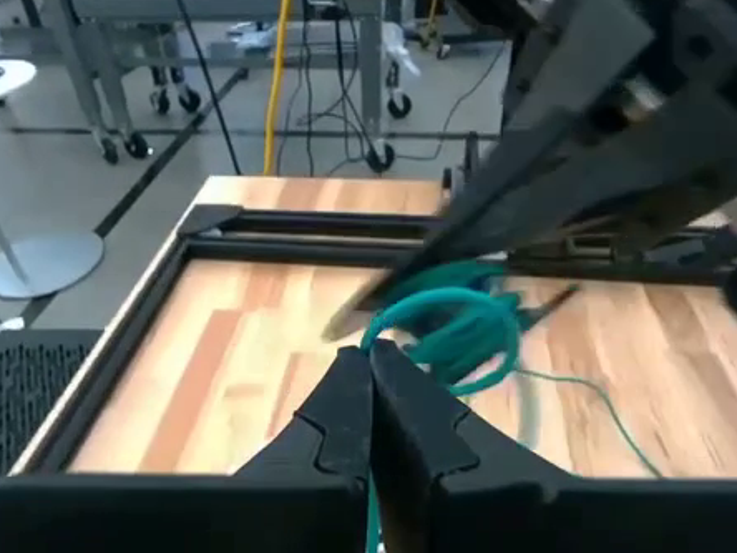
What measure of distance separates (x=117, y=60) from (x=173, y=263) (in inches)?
82.84

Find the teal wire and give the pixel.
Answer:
[370, 500]

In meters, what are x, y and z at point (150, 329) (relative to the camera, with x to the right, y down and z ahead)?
(-0.206, 0.050, 0.490)

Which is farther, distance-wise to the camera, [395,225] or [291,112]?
[291,112]

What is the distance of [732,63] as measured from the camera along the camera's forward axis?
143 mm

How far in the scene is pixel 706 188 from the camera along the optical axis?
15.2 cm

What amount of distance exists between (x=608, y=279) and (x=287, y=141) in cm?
215.7

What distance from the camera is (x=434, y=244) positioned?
14.7cm

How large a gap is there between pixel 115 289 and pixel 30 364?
3.489 ft

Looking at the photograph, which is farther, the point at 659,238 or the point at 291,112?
the point at 291,112

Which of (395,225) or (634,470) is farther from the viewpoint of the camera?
(395,225)

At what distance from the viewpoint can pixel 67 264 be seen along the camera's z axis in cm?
175.9

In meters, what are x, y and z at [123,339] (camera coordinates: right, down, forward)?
(-0.216, 0.056, 0.456)

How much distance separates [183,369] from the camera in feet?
1.484

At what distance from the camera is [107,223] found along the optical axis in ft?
6.562

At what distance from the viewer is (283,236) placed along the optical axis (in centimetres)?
58.4

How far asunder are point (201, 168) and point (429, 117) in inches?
44.26

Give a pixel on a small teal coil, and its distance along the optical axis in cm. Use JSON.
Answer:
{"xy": [453, 329], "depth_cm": 14.6}

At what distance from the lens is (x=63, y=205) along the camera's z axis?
6.910ft
